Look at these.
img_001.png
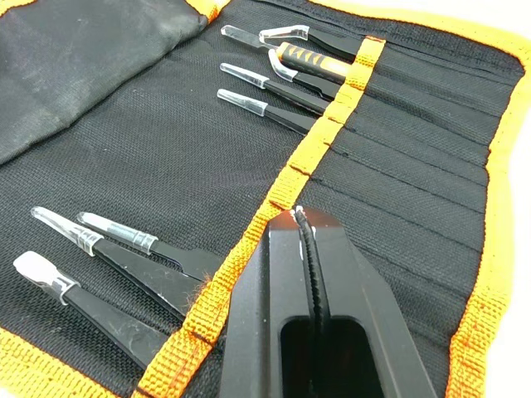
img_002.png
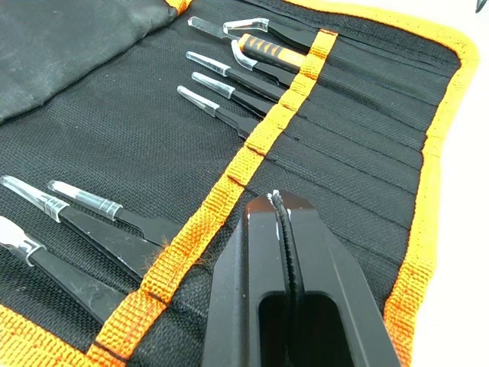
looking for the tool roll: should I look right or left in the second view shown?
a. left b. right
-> a.
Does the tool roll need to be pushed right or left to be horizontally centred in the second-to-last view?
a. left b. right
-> b.
